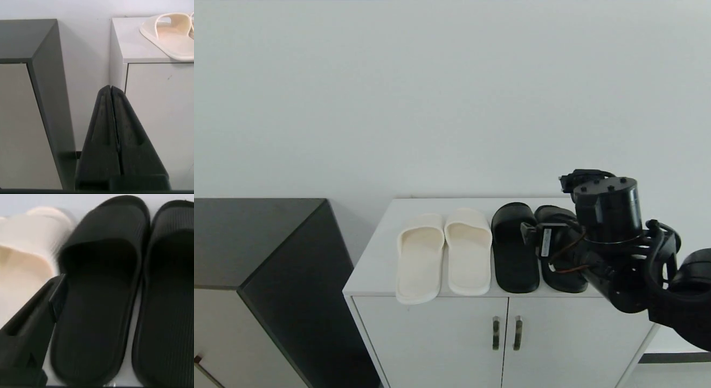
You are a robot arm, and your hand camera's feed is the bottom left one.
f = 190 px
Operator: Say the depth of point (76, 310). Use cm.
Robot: 24.6 cm.
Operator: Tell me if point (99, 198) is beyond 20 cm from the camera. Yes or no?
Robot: Yes.
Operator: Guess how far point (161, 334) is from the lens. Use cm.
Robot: 20.1 cm.
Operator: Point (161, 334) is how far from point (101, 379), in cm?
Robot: 8.2 cm.
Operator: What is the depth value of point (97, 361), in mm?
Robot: 214 mm.
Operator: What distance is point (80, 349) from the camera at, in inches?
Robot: 8.9 in.
